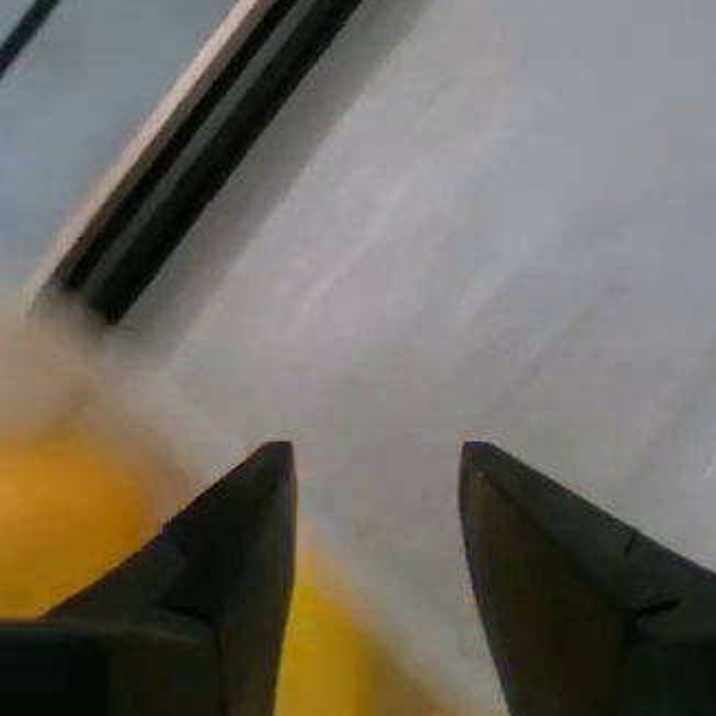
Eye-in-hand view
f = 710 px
With respect to the fingers, the yellow fruit near column 1, row 534 is located on the left.
Ignoring sideways offset, the yellow fruit near column 1, row 534 is ahead of the fingertips along the gripper's pointing direction by 4 cm.
